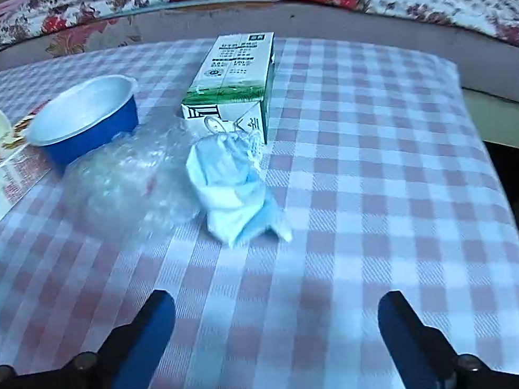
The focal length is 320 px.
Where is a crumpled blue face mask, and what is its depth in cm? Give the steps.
Position in the image: (235, 189)
Edges: (207, 136), (252, 238)
Size in pixels = sqrt((252 - 207)**2 + (238 - 136)**2) = 111 px
Actual size ~ 5.5 cm
Depth = focal length * actual size / size in pixels = 320 * 5.5 / 111 = 15.9 cm
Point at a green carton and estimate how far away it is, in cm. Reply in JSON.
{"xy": [235, 78], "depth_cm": 20.6}
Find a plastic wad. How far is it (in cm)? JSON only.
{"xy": [135, 178], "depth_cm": 14.8}
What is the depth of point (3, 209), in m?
0.186
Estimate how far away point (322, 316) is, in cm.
14.0
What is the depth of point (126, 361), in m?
0.072
